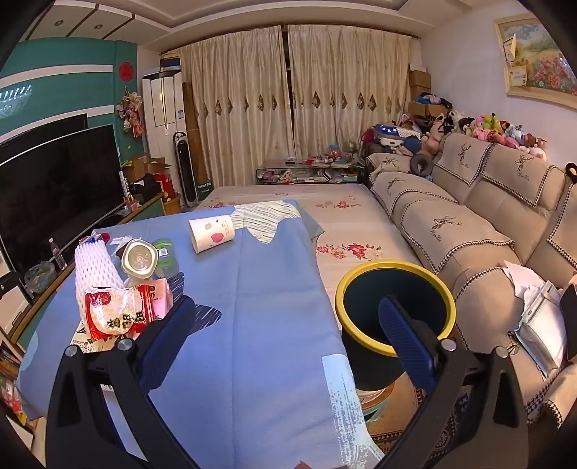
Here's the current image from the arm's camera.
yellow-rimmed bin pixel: 362,305
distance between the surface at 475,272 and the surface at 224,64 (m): 3.19
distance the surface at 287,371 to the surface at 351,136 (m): 2.85
